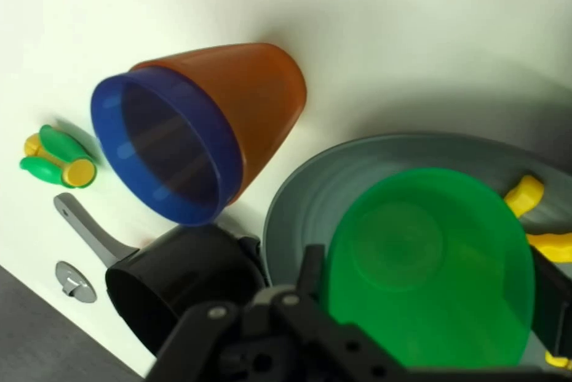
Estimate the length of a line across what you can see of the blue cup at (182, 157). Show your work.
Physical size ≈ 7.2 cm
Endpoints: (109, 77), (226, 204)
Apparent size = sqrt((226 - 109)^2 + (204 - 77)^2) = 173 px
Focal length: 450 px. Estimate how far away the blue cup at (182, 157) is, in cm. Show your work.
Depth = focal length * physical size / apparent size = 450 * 7.2 / 173 = 18.7 cm
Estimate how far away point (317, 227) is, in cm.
30.6
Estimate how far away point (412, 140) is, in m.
0.22
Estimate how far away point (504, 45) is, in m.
0.20
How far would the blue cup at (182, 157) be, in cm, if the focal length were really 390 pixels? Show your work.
Depth = focal length * physical size / apparent size = 390 * 7.2 / 173 = 16.2 cm
